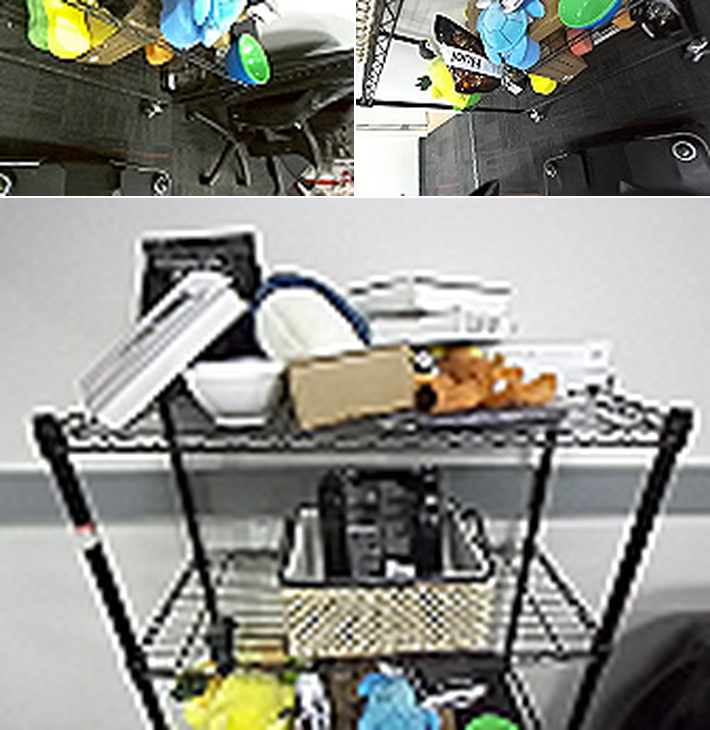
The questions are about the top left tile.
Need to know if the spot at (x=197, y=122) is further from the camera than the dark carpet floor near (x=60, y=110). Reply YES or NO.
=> YES
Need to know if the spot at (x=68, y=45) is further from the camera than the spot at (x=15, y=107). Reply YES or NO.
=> NO
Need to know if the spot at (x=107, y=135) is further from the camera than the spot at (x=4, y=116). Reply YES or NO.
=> YES
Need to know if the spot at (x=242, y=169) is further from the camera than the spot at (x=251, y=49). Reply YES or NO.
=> YES
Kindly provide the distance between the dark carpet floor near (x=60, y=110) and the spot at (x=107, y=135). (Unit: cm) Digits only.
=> 25.0
